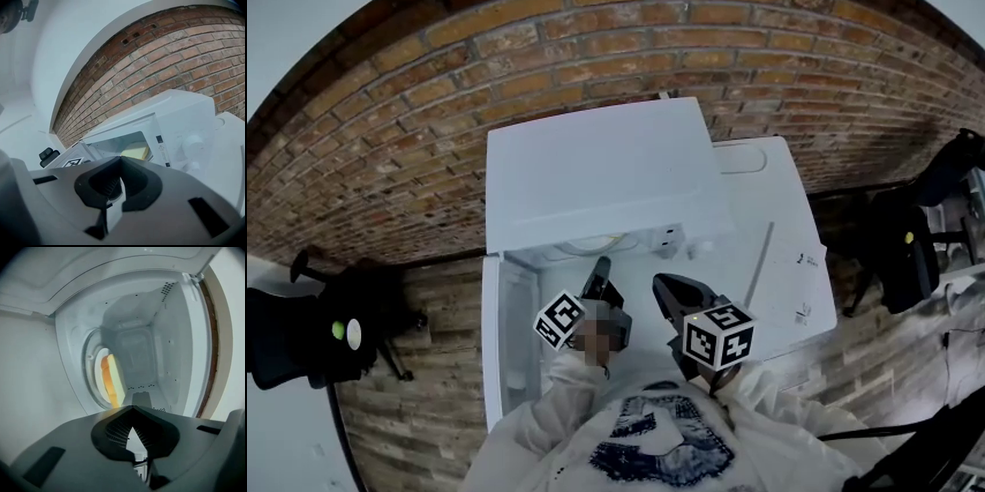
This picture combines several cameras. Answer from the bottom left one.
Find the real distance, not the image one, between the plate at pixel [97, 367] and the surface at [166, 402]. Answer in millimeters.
242 mm
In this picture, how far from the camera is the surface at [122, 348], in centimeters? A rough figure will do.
34 cm
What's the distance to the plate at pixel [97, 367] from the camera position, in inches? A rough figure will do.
7 in
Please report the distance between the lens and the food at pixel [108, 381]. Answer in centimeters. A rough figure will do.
17 cm
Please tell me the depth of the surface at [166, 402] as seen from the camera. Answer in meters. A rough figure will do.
0.21 m
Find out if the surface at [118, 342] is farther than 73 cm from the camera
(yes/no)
no
